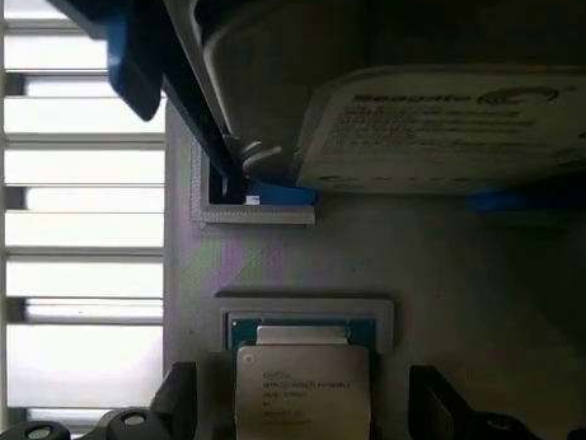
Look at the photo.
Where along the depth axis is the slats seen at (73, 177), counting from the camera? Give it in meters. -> 0.174 meters
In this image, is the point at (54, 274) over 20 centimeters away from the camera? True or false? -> false
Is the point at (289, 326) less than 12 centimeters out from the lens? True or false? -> false
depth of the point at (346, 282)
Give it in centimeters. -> 16.9 centimeters
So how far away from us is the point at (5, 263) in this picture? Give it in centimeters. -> 17.3 centimeters
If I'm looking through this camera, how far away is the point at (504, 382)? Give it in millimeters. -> 171 millimeters
